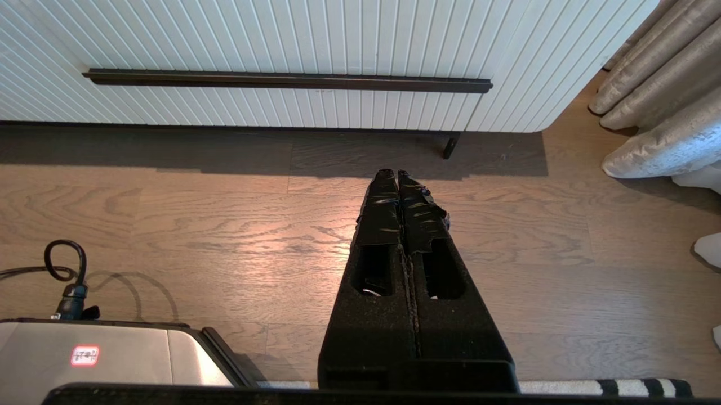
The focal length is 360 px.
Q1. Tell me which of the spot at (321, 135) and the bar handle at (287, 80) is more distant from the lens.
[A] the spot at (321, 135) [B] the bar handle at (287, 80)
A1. A

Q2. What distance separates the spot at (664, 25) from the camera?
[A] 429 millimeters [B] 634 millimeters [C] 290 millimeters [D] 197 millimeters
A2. B

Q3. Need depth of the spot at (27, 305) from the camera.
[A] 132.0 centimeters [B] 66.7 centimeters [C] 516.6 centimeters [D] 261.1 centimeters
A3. B

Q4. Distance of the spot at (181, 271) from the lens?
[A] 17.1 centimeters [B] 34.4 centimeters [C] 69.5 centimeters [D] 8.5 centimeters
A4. C

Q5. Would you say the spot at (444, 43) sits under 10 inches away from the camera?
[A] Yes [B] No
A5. B

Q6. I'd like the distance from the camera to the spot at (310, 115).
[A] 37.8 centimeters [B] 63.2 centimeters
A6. B

